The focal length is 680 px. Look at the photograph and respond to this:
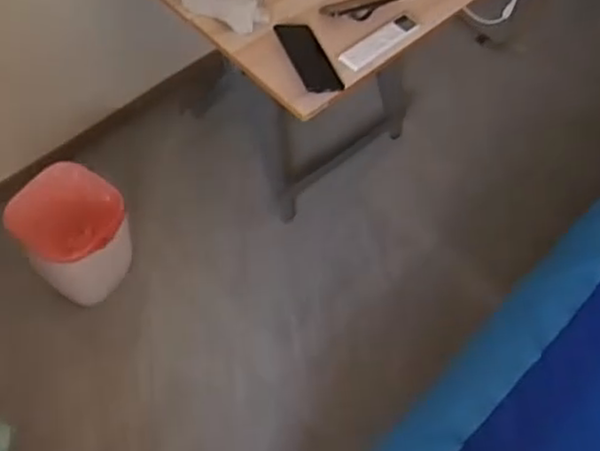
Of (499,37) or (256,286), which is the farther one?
(499,37)

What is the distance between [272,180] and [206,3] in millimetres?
551

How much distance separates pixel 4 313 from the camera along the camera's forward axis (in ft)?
4.638

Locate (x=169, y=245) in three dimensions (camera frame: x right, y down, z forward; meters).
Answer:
(-0.307, 0.048, 1.592)

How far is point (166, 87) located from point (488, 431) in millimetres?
1080

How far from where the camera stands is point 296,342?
1.577m

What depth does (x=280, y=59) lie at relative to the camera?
121.0cm

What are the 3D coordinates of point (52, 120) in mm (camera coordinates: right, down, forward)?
(-582, -246, 1591)

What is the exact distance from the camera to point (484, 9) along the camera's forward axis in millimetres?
1362

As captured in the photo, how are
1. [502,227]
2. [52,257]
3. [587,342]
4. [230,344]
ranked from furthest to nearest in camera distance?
[502,227] > [230,344] > [52,257] > [587,342]

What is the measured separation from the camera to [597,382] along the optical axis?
981mm

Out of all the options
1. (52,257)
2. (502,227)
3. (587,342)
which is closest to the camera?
(587,342)

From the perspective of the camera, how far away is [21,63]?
1.526 m

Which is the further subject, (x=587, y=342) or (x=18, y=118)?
(x=18, y=118)

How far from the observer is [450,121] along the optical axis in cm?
187.5

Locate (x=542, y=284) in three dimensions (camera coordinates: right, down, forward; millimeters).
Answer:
(379, 93, 1073)

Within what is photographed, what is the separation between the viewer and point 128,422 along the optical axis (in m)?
1.409

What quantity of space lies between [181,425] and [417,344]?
1.877ft

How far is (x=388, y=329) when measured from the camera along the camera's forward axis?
5.310ft

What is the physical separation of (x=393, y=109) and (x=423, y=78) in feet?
0.517

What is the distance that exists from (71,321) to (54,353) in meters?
0.075

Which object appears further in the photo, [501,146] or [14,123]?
[501,146]

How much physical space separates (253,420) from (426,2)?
914 mm
